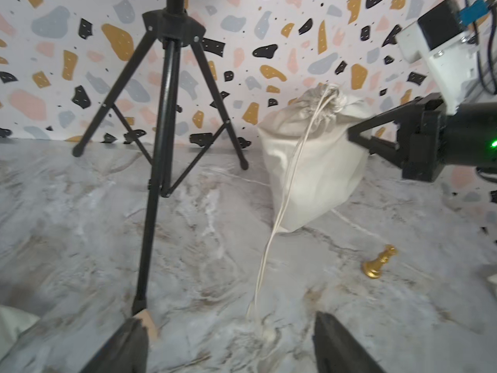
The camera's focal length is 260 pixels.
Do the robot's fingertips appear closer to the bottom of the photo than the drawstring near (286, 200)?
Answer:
yes
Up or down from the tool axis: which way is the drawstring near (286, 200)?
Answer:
down
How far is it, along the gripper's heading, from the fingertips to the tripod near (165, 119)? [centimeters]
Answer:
21.5cm
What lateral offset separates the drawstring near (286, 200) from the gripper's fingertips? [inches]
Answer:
right: 3.3in
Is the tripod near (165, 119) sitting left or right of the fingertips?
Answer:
left
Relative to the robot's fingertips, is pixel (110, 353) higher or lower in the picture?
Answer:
lower
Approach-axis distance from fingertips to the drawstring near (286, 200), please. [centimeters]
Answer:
27.9cm
